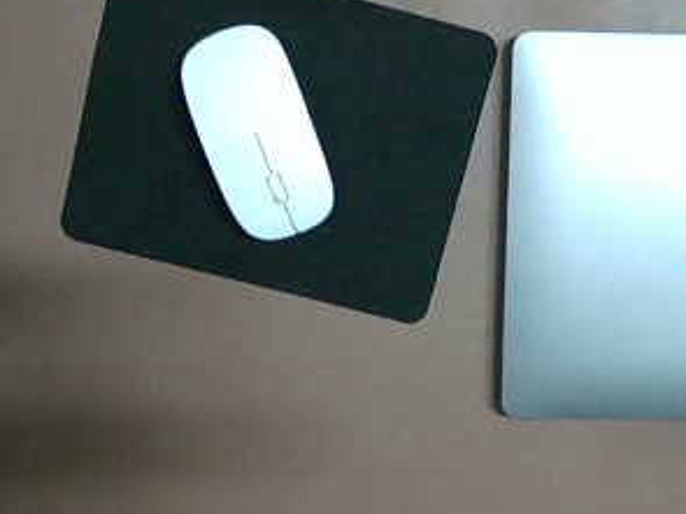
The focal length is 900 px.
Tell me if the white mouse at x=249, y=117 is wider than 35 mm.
yes

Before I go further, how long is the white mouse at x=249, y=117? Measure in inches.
My estimate is 4.4 in.

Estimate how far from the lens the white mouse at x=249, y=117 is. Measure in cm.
The depth is 46.3 cm.

